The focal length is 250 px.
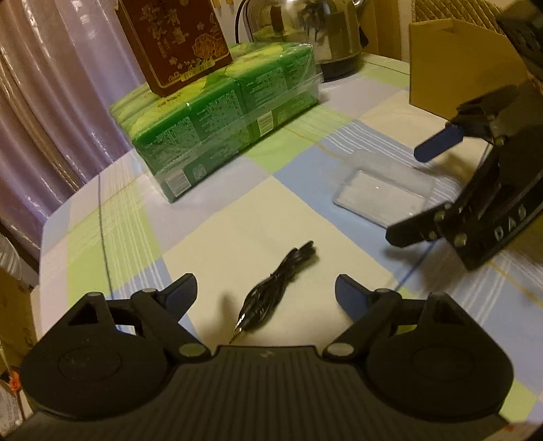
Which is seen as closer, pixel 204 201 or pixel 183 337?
pixel 183 337

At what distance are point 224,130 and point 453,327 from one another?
0.900ft

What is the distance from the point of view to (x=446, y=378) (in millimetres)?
40

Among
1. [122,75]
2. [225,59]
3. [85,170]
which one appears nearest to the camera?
[225,59]

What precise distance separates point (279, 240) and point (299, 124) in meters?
0.185

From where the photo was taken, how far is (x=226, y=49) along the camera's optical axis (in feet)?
0.901

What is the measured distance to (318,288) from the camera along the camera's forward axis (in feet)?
0.599

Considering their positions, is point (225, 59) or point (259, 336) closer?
point (259, 336)

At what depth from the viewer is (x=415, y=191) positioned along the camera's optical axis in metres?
0.214

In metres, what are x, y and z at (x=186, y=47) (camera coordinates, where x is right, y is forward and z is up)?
(-0.095, 0.240, 0.200)

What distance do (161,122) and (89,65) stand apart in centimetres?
108.5

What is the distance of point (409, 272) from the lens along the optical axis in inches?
6.68

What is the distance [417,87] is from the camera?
0.912 feet

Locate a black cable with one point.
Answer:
(275, 288)

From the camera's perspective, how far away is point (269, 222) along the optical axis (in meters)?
0.233

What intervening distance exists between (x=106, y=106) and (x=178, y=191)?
3.549ft

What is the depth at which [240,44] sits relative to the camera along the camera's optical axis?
373 millimetres

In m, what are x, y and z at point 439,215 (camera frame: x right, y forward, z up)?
(0.096, 0.119, 0.001)
